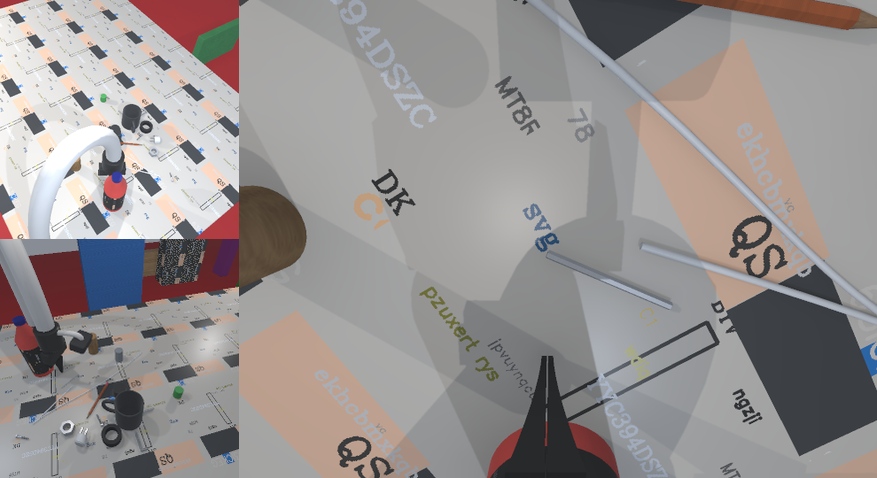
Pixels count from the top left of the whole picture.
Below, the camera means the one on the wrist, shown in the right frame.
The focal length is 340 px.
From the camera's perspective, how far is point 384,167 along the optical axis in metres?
0.139

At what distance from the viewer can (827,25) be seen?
12.6 centimetres

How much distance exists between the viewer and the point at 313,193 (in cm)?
14.0

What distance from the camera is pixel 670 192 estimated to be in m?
0.144

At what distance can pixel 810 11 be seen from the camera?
12.2 centimetres

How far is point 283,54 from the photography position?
0.418 feet

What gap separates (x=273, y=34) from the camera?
12.6 centimetres

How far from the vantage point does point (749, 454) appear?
0.180 meters

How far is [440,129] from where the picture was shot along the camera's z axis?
0.135 meters
